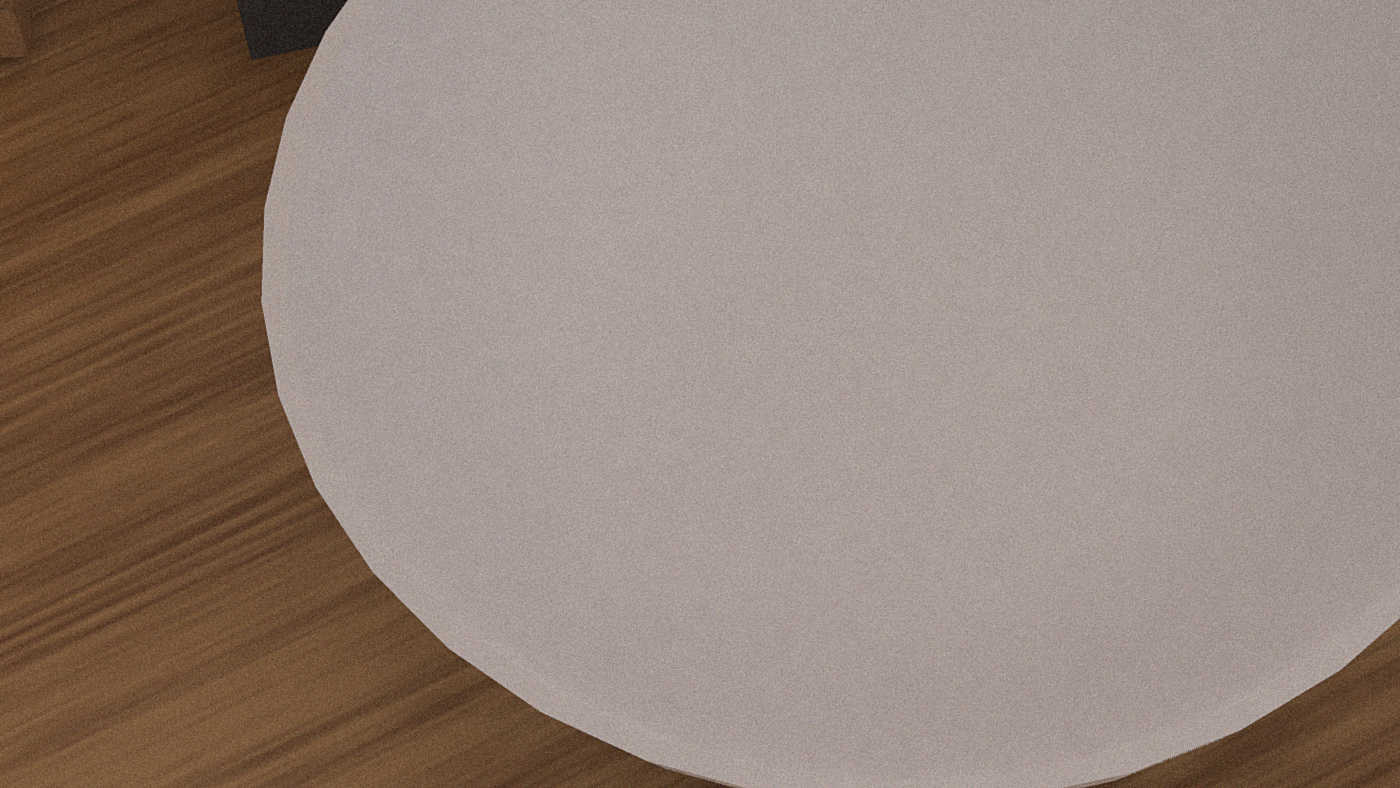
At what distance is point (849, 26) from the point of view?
1.826 feet

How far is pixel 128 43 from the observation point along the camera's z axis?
57.9 cm

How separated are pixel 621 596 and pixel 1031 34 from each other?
99mm

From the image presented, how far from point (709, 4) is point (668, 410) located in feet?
0.19

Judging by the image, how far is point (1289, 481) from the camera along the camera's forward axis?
20.43 inches

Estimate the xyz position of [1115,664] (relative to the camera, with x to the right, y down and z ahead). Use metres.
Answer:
(0.051, 0.033, 0.508)

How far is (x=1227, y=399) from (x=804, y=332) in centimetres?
5.6

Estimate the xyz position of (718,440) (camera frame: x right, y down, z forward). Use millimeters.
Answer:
(2, 6, 534)

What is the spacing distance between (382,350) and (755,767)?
8.6 cm

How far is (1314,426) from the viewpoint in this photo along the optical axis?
52.2 cm

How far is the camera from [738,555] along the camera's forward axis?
52.5 cm

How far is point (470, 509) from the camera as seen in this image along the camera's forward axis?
0.51 meters

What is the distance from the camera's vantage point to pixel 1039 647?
20.27 inches

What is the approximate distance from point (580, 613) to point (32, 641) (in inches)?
2.90

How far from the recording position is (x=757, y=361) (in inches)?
21.28

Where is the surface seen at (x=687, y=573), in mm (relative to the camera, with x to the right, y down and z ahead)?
(-2, 23, 524)

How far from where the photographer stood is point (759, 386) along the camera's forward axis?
538 millimetres

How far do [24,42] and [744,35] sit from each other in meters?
0.10
